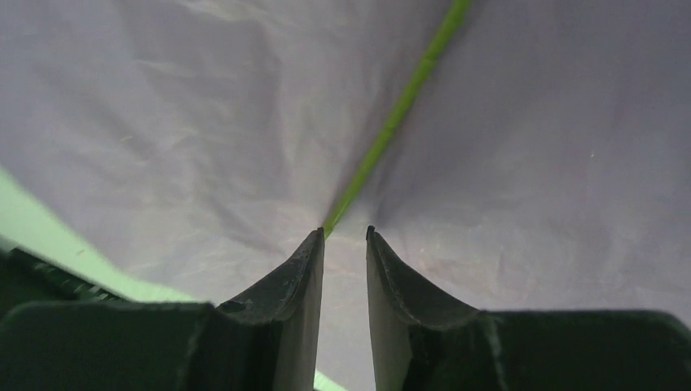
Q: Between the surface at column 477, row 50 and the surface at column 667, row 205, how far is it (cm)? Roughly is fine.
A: 9 cm
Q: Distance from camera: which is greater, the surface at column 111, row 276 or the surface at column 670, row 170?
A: the surface at column 111, row 276
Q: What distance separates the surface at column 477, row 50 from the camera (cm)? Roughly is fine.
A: 11 cm
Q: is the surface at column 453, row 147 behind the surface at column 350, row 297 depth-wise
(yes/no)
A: no
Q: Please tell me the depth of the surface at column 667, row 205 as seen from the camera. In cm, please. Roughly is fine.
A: 13 cm
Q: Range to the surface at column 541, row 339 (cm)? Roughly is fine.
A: 3 cm
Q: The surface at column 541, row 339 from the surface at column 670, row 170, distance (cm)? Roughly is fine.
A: 13 cm
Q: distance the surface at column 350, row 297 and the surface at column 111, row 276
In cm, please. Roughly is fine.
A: 14 cm
